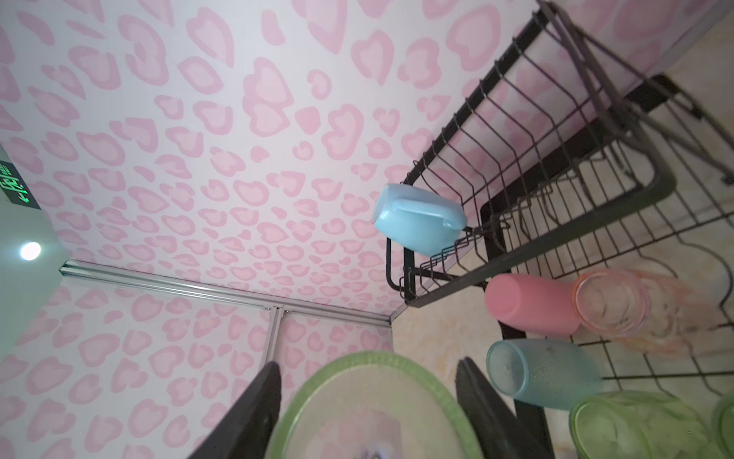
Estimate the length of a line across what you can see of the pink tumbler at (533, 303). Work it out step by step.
Actual size ≈ 7.0 cm
Edges: (528, 332), (538, 276)
Size in pixels = √((538 - 528)² + (332 - 276)²) = 57 px
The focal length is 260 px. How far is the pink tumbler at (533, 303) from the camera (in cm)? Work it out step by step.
Depth = focal length × actual size / size in pixels = 260 × 7.0 / 57 = 31.9 cm
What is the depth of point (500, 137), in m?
0.414
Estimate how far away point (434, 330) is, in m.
0.673
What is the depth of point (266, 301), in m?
0.823
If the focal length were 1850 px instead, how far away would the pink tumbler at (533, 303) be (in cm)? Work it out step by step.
Depth = focal length × actual size / size in pixels = 1850 × 7.0 / 57 = 227.2 cm
